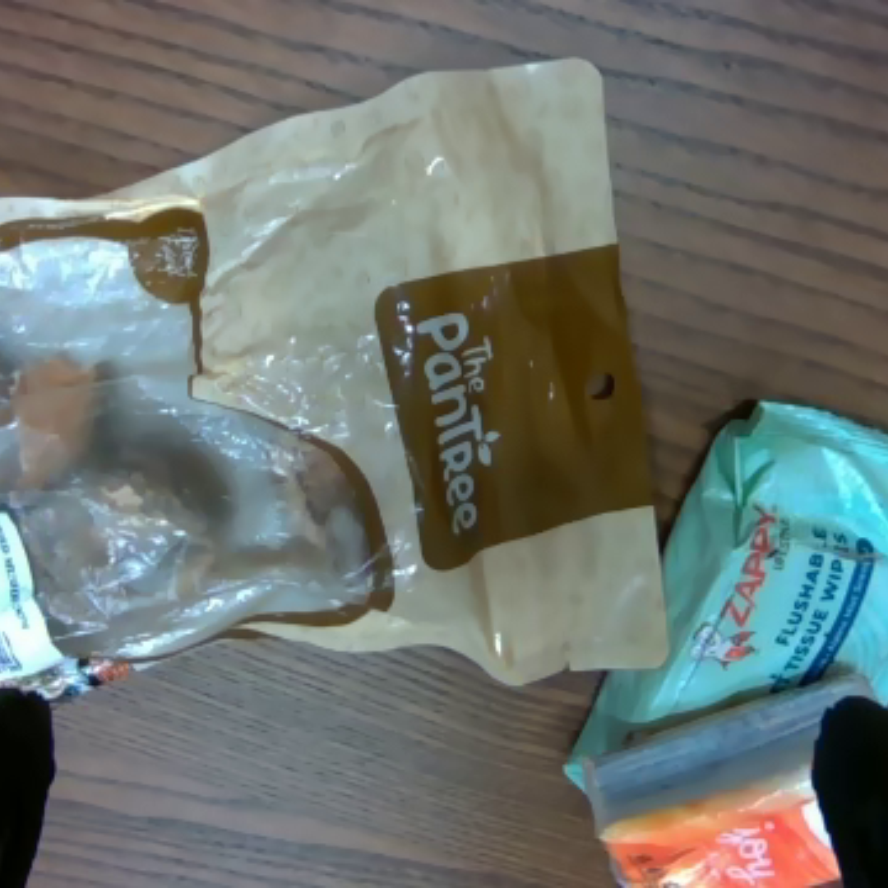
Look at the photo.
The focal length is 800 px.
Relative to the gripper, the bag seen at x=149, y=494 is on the left.
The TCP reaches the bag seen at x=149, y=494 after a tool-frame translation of 7.2 cm to the left, 2.3 cm down and 10.2 cm forward.
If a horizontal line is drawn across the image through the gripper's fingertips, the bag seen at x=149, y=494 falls above it.
